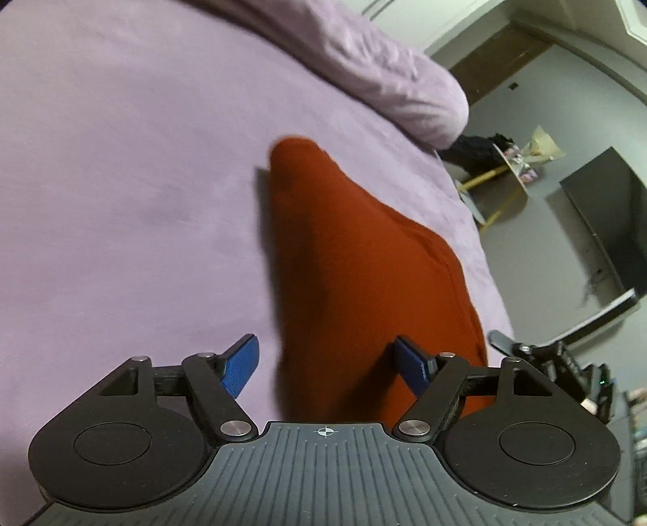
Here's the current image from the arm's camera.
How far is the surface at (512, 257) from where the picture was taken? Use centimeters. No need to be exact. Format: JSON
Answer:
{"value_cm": 178}
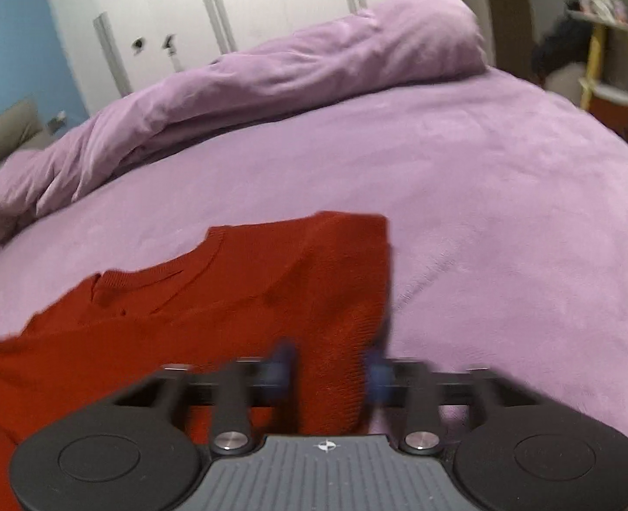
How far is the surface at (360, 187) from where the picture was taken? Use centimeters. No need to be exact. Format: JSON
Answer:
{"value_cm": 28}
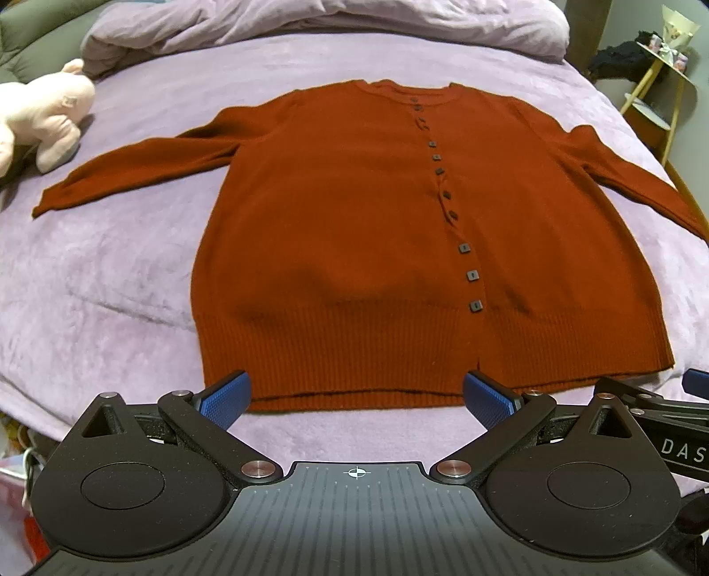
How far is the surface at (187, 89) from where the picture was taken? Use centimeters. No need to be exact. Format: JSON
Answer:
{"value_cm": 52}
